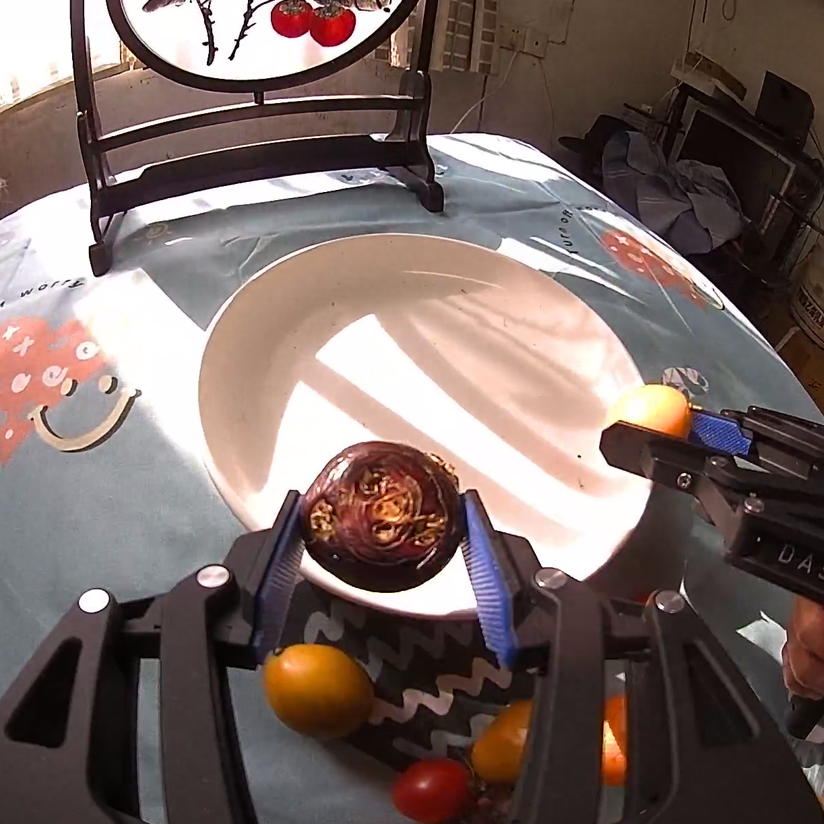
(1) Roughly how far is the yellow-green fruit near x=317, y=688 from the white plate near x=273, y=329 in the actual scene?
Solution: 194 millimetres
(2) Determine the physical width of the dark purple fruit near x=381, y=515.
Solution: 42 millimetres
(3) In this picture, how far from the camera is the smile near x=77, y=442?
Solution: 192 millimetres
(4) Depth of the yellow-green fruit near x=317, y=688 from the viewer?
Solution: 113 millimetres
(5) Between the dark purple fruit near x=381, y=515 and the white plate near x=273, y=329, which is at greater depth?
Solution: The white plate
